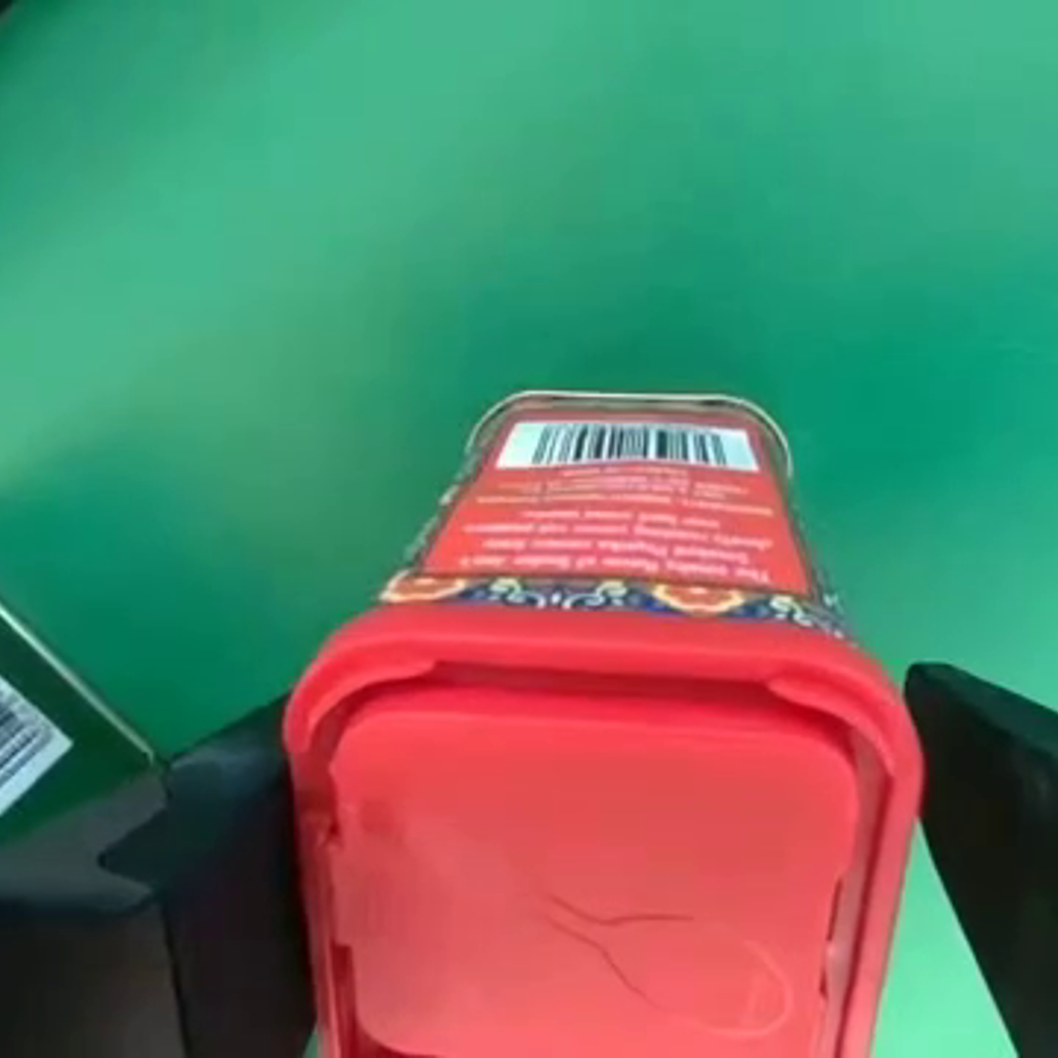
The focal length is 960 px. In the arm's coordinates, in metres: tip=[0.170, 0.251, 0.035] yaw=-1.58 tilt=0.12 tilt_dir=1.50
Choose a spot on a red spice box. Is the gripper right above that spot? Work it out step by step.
Red spice box: pixel (601, 739)
Where the gripper would land: (649, 706)
Error right in the picture ≈ -0.003 m
Error up in the picture ≈ 0.011 m, after correcting for the viewing angle (in raw pixels, the point is below the landing spot)
Picture right, in the arm's axes = (cos(yaw), sin(yaw)) = (cos(-1.58), sin(-1.58)) = (-0.009, -1.000)
Picture up, in the arm's axes = (-sin(yaw), cos(yaw)) = (1.000, -0.009)
Move = error right × picture right + error up × picture up = -0.003 × (-0.009, -1.000) + 0.011 × (1.000, -0.009) = (0.011, 0.003) m
New position = tip + move = (0.170, 0.251) + (0.011, 0.003) = (0.181, 0.254) m
Distance to move = √(0.011² + 0.003²) = 0.011 m
Lined up (within 0.02 m)? 0.011 < 0.02, so yes
